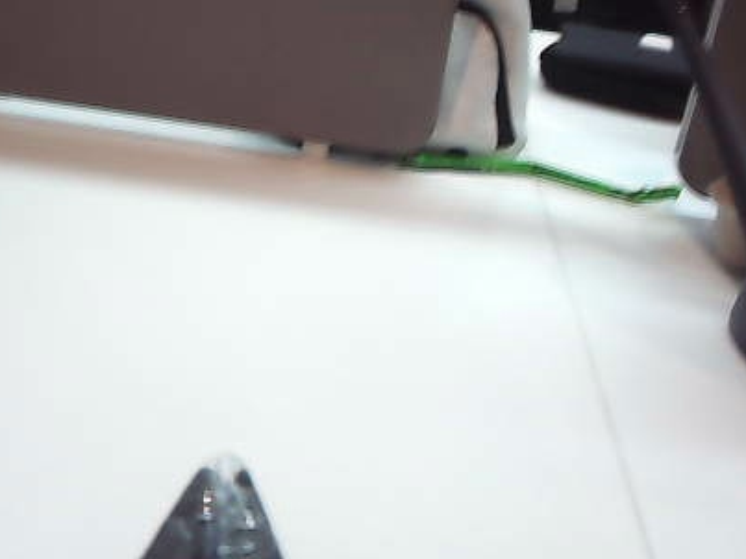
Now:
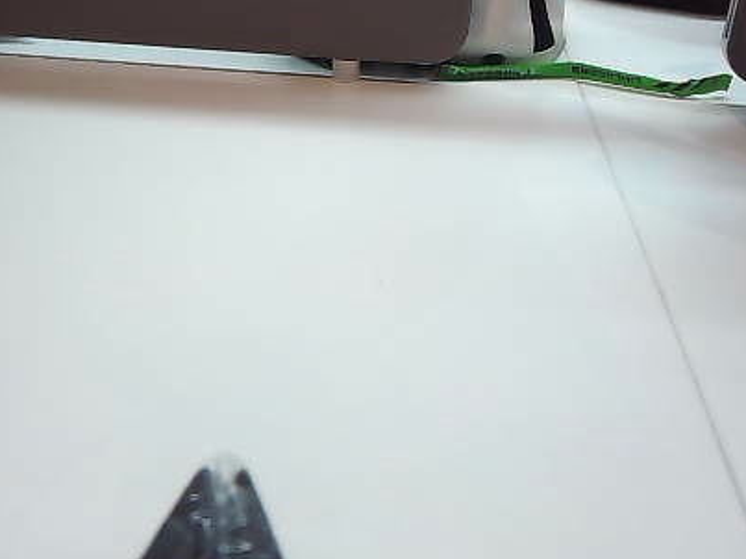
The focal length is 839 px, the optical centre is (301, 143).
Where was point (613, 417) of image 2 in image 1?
[556, 538]
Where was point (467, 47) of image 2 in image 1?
[434, 139]
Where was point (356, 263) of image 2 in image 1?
[316, 360]
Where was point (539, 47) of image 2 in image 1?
[501, 143]
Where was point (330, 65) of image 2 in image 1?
[300, 146]
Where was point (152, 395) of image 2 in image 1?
[110, 491]
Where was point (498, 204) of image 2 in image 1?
[456, 305]
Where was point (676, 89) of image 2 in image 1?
[629, 196]
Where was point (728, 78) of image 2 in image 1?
[677, 190]
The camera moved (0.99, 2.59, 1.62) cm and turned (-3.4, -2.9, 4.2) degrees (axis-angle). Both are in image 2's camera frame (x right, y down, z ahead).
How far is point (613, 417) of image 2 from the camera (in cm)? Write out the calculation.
Same point in image 1: (556, 538)
Lens distortion: small
With the camera's turn undone = (556, 538) rotated by (3.4, 2.9, -4.2) degrees = (622, 464)
Shift in y = 464 - 417 = 47 px
Pixels from centre = 464 - 143 = 321 px
Depth = (focal length * move down - pixels from centre * move ahead) / shift = (839 * 2.59 - 321 * 1.62) / 47 = (2173.01 - 520.02) / 47 = 1652.99 / 47 = 35.2 cm
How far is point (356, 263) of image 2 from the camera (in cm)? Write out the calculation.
Same point in image 1: (316, 360)
Lens distortion: small
With the camera's turn undone = (316, 360) rotated by (3.4, 2.9, -4.2) degrees = (372, 305)
Shift in y = 305 - 263 = 42 px
Pixels from centre = 305 - 143 = 162 px
Depth = (focal length * move down - pixels from centre * move ahead) / shift = (839 * 2.59 - 162 * 1.62) / 42 = (2173.01 - 262.44) / 42 = 1910.57 / 42 = 45.5 cm
